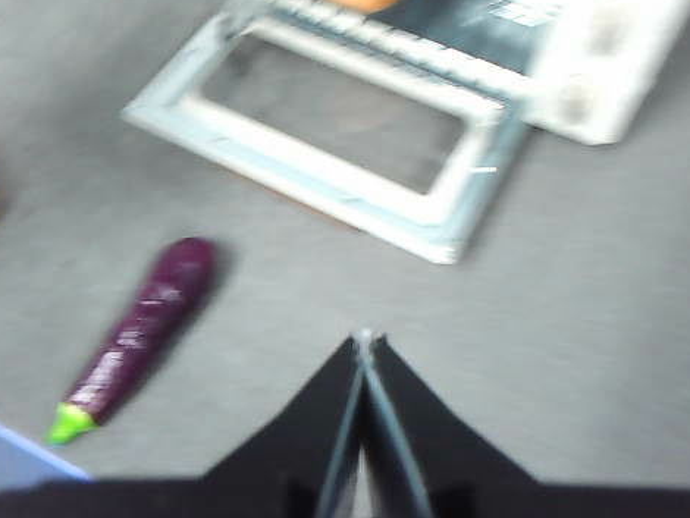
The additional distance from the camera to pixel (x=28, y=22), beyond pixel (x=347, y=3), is 139 millimeters.
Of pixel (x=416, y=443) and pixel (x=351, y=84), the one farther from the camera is pixel (x=351, y=84).
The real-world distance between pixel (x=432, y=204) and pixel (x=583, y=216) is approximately 123 millimeters.
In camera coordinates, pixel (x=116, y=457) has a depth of 476 millimeters.
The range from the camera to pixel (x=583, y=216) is 531 millimeters.
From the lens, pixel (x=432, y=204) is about 542 millimeters away.
